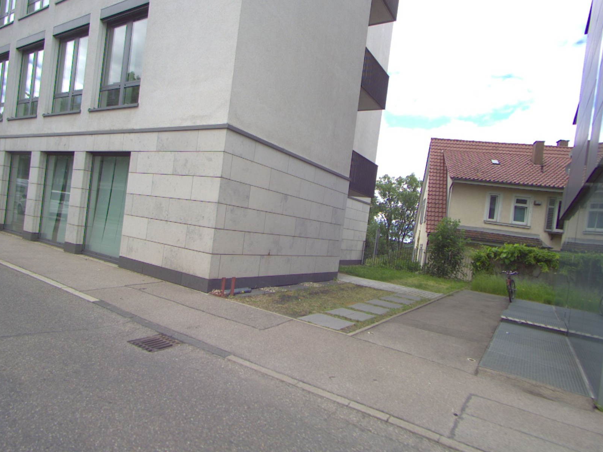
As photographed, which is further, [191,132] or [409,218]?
[409,218]

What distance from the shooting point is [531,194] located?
68.5 feet

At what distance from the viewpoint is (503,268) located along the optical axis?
55.1 feet

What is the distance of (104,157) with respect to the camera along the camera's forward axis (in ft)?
34.1

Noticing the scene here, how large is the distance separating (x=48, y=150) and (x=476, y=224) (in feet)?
67.4

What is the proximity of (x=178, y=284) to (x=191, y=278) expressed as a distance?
1.08ft

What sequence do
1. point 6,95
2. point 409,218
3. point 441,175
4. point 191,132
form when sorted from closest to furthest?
point 191,132 < point 6,95 < point 441,175 < point 409,218

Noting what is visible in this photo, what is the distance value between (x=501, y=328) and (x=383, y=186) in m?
59.1

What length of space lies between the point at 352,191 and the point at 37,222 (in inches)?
416

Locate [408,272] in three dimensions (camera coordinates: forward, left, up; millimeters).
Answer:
(17950, -5129, -2180)

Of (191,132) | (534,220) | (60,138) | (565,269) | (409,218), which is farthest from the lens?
(409,218)

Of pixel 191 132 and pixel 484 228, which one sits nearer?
pixel 191 132

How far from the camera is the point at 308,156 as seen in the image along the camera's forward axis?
10128mm

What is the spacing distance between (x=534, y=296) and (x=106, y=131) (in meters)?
15.3

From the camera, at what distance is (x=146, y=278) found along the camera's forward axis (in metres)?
8.00

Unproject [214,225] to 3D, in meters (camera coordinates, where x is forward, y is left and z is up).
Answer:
(7.44, 1.75, 0.01)

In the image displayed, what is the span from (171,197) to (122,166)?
286 cm

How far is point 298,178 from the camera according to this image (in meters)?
9.83

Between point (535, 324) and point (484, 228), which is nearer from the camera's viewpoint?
point (535, 324)

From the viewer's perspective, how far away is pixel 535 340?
699 cm

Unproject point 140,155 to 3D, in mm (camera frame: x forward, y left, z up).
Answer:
(8882, 3880, 1633)

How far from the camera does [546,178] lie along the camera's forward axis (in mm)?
21089

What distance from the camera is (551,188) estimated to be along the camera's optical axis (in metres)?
20.2
